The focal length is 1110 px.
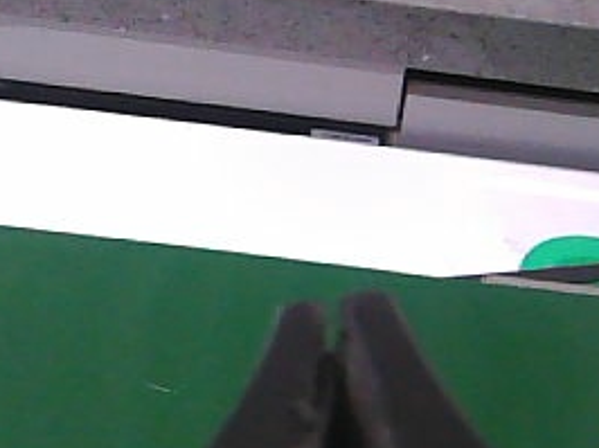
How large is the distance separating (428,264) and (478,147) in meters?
0.107

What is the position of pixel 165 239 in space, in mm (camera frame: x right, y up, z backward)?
(-64, -7, -534)

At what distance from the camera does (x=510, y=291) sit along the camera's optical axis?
0.430 metres

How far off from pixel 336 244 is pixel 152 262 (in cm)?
14.1

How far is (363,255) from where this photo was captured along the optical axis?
541 mm

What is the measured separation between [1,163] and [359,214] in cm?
18.4

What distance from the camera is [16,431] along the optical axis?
14.39 inches

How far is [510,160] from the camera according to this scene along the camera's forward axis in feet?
2.039

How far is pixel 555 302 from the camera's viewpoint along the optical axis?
1.403ft

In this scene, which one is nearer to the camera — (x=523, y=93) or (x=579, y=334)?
(x=579, y=334)

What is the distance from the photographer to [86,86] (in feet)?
2.007

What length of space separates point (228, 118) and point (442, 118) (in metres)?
0.120

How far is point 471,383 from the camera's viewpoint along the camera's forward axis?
0.394 meters

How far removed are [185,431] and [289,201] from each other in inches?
8.42

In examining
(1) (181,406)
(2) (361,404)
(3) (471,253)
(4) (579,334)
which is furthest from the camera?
(3) (471,253)

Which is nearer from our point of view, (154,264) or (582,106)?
(154,264)

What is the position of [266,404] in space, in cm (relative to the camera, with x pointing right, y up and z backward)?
(-0.3, -1.4, -9.2)

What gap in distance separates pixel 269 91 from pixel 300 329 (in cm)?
50.6

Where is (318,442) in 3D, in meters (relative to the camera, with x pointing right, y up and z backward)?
(0.001, -0.016, -0.087)

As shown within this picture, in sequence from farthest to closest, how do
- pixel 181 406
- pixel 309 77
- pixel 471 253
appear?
1. pixel 309 77
2. pixel 471 253
3. pixel 181 406

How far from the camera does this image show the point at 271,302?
41.5 cm

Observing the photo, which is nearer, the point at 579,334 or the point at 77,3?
the point at 579,334

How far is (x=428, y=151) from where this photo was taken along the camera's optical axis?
61.6cm
